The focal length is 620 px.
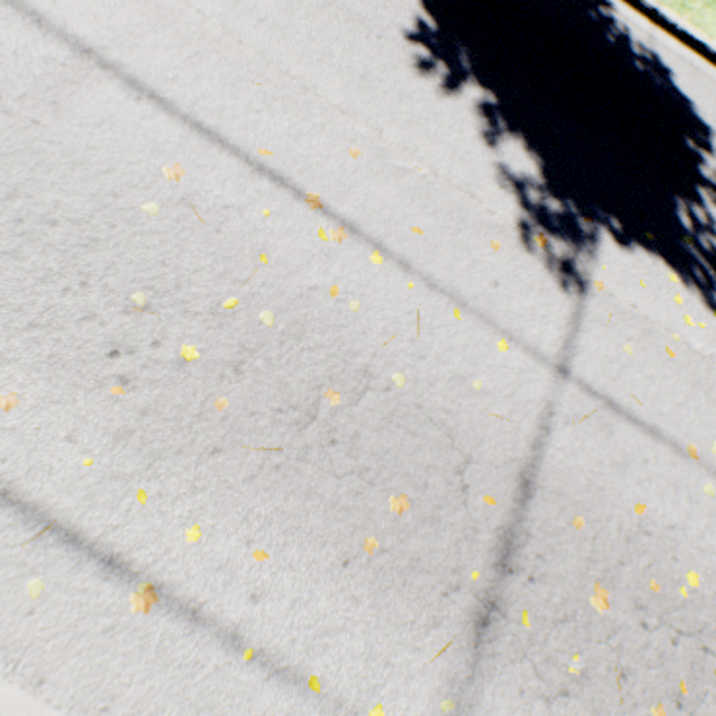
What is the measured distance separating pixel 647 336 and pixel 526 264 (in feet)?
3.89

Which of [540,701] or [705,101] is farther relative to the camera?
[705,101]

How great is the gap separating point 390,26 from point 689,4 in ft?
15.3

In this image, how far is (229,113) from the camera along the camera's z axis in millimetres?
4396

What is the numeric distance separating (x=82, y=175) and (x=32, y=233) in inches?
21.3

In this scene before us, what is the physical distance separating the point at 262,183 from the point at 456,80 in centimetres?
245

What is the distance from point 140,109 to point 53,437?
2363 millimetres

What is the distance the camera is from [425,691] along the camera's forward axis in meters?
3.58

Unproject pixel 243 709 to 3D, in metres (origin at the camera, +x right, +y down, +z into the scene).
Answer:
(-0.58, 1.70, 3.14)

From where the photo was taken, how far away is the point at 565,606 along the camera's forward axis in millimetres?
4165

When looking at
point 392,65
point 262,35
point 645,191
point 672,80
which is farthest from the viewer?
point 672,80

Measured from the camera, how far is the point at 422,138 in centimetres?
516

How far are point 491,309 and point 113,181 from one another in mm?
2866

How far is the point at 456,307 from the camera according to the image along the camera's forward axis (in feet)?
15.3

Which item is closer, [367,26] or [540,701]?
[540,701]

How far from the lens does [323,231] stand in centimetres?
435

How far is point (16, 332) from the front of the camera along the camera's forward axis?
3213 millimetres

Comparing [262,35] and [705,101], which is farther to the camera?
[705,101]

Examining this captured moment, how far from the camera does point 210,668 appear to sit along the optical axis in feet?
10.3

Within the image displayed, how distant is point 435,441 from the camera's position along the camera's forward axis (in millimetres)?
4169

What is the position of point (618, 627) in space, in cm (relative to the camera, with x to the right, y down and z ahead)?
(158, 165, 427)

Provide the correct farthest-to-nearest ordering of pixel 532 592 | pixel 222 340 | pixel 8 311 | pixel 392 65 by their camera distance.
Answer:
pixel 392 65 > pixel 532 592 > pixel 222 340 > pixel 8 311

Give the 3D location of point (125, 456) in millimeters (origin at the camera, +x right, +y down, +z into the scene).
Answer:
(-1267, 523, 3265)
